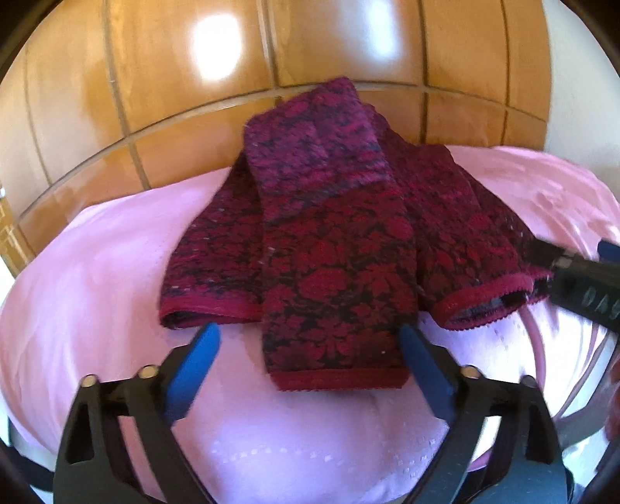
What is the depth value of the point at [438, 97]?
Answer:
~51.2cm
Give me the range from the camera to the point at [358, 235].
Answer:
~17.5cm
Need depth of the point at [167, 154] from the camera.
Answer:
~51.0cm
